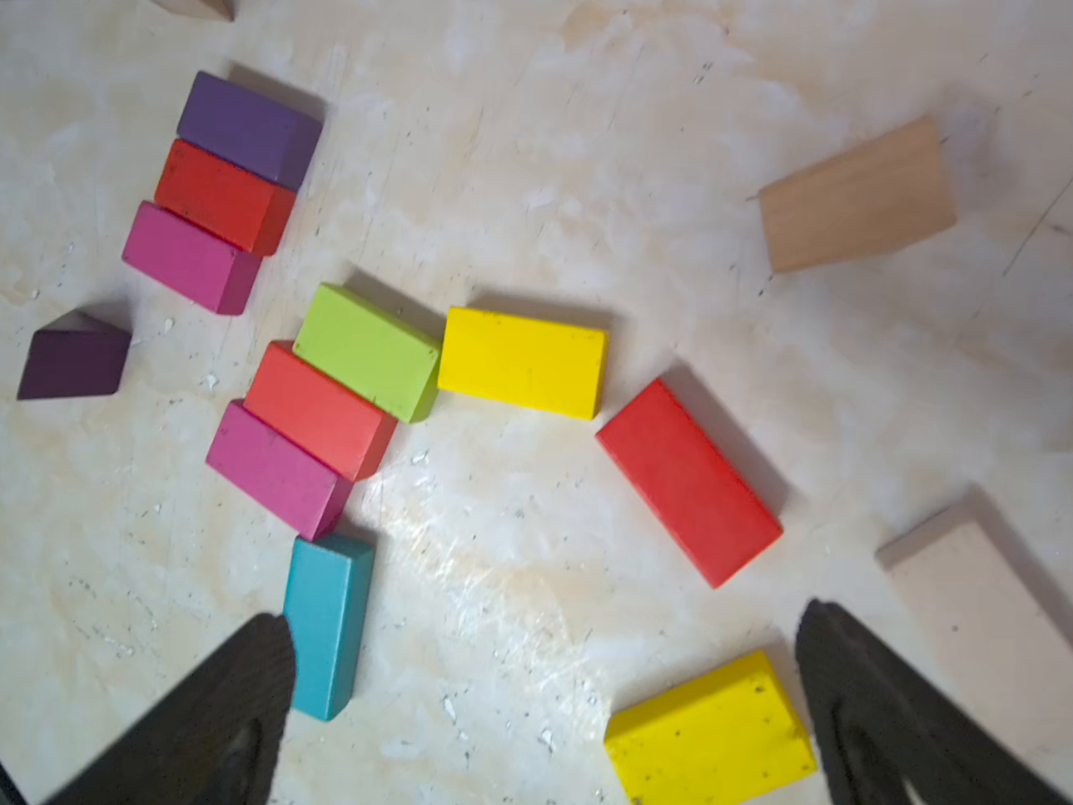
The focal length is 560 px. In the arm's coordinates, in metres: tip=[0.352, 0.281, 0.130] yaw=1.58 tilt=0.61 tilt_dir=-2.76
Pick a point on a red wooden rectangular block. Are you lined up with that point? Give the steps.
Red wooden rectangular block: pixel (690, 484)
Spot straight below the gripper: (625, 500)
Offset right in the picture ≈ 0.023 m
Offset up in the picture ≈ 0.009 m
Picture right, in the arm's axes = (cos(yaw), sin(yaw)) = (cos(1.58), sin(1.58)) = (-0.009, 1.000)
Picture up, in the arm's axes = (-sin(yaw), cos(yaw)) = (-1.000, -0.009)
Move = offset right · picture right + offset up · picture up = 0.023 · (-0.009, 1.000) + 0.009 · (-1.000, -0.009) = (-0.009, 0.023) m
Goal = tip + move = (0.352, 0.281) + (-0.009, 0.023) = (0.343, 0.304) m
Distance to move = √((-0.009)² + 0.023²) = 0.025 m
Lined up (within 0.02 m)? 0.025 ≥ 0.02, so no
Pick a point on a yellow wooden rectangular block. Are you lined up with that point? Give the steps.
Yellow wooden rectangular block: pixel (712, 739)
Spot straight below the gripper: (625, 500)
Offset right in the picture ≈ 0.028 m
Offset up in the picture ≈ -0.066 m
Picture right, in the arm's axes = (cos(yaw), sin(yaw)) = (cos(1.58), sin(1.58)) = (-0.009, 1.000)
Picture up, in the arm's axes = (-sin(yaw), cos(yaw)) = (-1.000, -0.009)
Move = offset right · picture right + offset up · picture up = 0.028 · (-0.009, 1.000) + (-0.066) · (-1.000, -0.009) = (0.066, 0.029) m
Goal = tip + move = (0.352, 0.281) + (0.066, 0.029) = (0.418, 0.310) m
Distance to move = √(0.066² + 0.029²) = 0.072 m
Lined up (within 0.02 m)? 0.072 ≥ 0.02, so no
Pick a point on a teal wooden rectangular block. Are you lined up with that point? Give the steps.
Teal wooden rectangular block: pixel (326, 623)
Spot straight below the gripper: (625, 500)
Offset right in the picture ≈ -0.116 m
Offset up in the picture ≈ -0.048 m
Picture right, in the arm's axes = (cos(yaw), sin(yaw)) = (cos(1.58), sin(1.58)) = (-0.009, 1.000)
Picture up, in the arm's axes = (-sin(yaw), cos(yaw)) = (-1.000, -0.009)
Move = offset right · picture right + offset up · picture up = -0.116 · (-0.009, 1.000) + (-0.048) · (-1.000, -0.009) = (0.049, -0.116) m
Goal = tip + move = (0.352, 0.281) + (0.049, -0.116) = (0.401, 0.165) m
Distance to move = √(0.049² + (-0.116)²) = 0.126 m
Lined up (within 0.02 m)? 0.126 ≥ 0.02, so no
